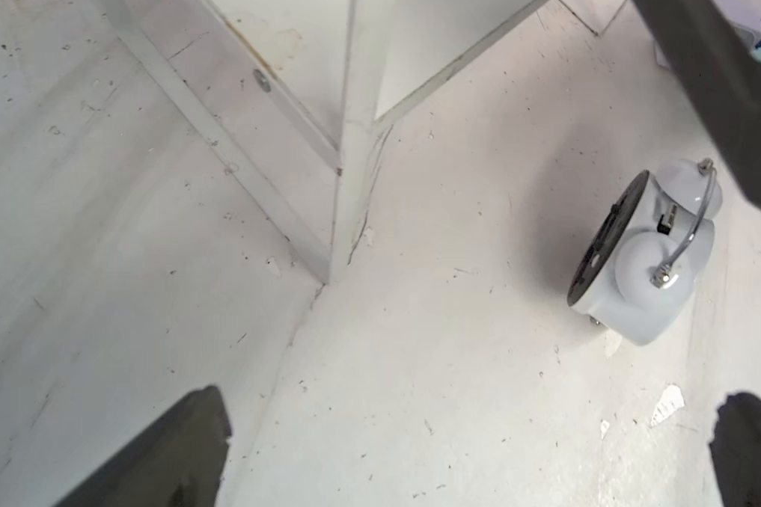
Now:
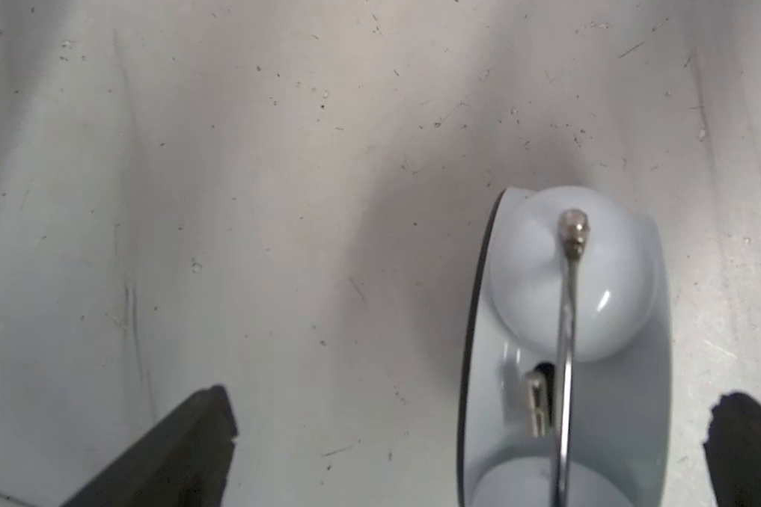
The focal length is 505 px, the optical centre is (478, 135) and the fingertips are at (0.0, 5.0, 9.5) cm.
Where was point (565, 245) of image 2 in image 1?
[706, 166]
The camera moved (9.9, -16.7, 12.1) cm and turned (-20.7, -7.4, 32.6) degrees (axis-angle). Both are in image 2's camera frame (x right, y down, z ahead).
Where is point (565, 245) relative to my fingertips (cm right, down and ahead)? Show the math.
Match in image 1: (706, 166)
Lens distortion: small
Corrected for the turn = (706, 166) rotated by (20.7, 7.4, -32.6) degrees = (735, -191)
Parallax in y = -191 - 245 = -436 px
Pixels from centre = -191 - 135 = -326 px
Depth = (focal length · move down - pixels from centre · move ahead) / parallax = (505 · (-16.7) - (-326) · 12.1) / (-436) = (-8433.5 - (-3944.6)) / (-436) = -4488.9 / (-436) = 10.3 cm
Right of the camera = (x - centre x) · depth / focal length = (565 - 478) · 10.3 / 505 = 1.8 cm
Down from the camera = (y - centre y) · depth / focal length = (245 - 135) · 10.3 / 505 = 2.2 cm
From the fingertips = (right, down, depth) - fingertips = (1.8, 2.2, 10.3) - (0.0, 5.0, 9.5) = (1.8, -2.8, 0.8) cm
Between the fingers? no
